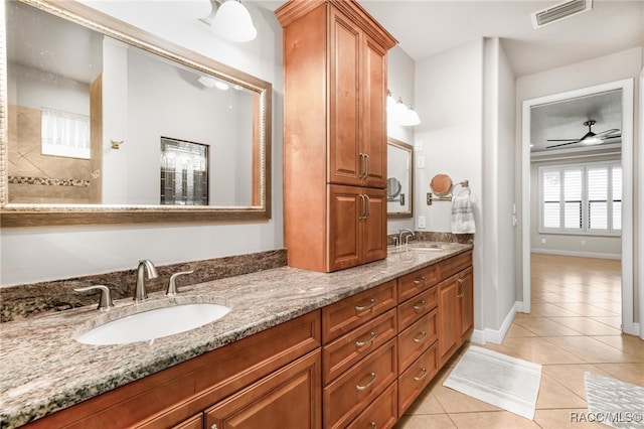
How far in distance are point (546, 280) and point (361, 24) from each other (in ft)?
17.7

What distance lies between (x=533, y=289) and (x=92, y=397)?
5.44 meters

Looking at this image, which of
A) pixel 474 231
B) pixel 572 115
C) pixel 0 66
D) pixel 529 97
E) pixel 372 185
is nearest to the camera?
pixel 0 66

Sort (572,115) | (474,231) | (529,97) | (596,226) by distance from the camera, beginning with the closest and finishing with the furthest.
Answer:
(474,231), (529,97), (572,115), (596,226)

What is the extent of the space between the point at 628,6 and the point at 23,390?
3947 mm

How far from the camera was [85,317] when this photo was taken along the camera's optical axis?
89 centimetres

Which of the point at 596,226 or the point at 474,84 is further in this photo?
the point at 596,226

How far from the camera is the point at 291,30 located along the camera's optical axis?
1.70 metres

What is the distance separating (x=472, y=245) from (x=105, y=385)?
2.83 metres

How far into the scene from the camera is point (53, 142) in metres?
0.98

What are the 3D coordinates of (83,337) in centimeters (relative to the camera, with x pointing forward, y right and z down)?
(82, -69, 36)

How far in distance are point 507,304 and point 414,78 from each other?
263cm

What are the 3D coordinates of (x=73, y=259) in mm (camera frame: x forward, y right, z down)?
(1014, -885, 160)

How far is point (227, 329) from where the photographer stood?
797mm

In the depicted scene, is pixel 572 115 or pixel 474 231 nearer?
pixel 474 231

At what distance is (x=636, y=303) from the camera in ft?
9.13

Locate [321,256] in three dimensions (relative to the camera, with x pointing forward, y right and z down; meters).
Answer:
(1.56, 0.00, 0.23)

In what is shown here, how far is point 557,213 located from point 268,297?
8.95m

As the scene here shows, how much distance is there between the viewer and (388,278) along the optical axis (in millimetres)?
1446

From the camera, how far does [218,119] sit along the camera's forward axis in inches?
57.8

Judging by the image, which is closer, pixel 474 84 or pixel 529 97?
pixel 474 84

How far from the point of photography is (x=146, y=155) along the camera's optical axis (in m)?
1.21

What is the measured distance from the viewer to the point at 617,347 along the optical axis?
252 cm
